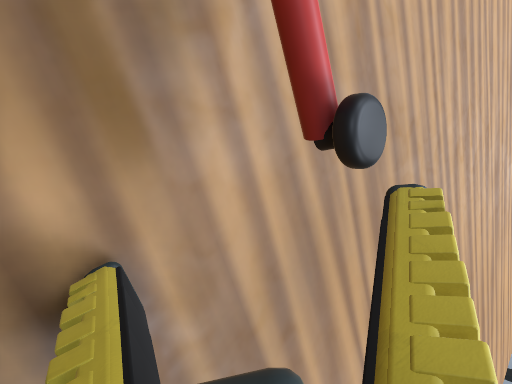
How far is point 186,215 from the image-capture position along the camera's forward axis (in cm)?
16.8

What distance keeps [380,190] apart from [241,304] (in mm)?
181

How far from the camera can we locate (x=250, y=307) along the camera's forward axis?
0.675 feet

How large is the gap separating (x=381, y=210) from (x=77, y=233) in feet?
0.866

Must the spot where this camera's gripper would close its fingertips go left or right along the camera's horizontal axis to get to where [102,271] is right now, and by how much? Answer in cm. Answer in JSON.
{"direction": "left", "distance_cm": 6.0}

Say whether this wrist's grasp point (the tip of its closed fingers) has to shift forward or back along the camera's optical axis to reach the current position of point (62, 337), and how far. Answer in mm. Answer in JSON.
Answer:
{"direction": "back", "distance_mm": 40}

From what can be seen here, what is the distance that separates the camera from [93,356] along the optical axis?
0.090m

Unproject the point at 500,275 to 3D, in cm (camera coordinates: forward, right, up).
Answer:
(75.7, 54.7, -18.7)

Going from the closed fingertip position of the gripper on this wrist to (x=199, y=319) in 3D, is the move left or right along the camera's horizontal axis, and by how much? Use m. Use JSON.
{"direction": "left", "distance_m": 0.030}

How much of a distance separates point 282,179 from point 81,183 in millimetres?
120

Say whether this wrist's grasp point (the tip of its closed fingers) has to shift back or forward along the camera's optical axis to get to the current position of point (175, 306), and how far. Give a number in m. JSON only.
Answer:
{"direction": "forward", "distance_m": 0.028}

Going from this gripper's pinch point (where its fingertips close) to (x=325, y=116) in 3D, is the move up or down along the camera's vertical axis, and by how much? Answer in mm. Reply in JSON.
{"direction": "up", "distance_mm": 54}

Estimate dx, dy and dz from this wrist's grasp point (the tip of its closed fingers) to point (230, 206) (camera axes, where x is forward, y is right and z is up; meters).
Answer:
(0.048, -0.014, 0.018)

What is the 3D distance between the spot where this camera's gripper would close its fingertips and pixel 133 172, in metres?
0.064

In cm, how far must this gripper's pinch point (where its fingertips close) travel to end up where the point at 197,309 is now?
6.1

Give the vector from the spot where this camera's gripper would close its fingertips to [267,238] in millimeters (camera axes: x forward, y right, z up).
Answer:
(71, 7, -3)

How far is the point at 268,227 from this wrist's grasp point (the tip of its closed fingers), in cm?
7.1

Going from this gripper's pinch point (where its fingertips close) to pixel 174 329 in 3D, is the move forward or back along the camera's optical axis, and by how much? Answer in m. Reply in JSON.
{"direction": "forward", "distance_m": 0.029}

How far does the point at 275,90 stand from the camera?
0.205 metres

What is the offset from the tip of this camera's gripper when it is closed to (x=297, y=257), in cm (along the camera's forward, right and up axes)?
(9.4, 2.8, -2.0)
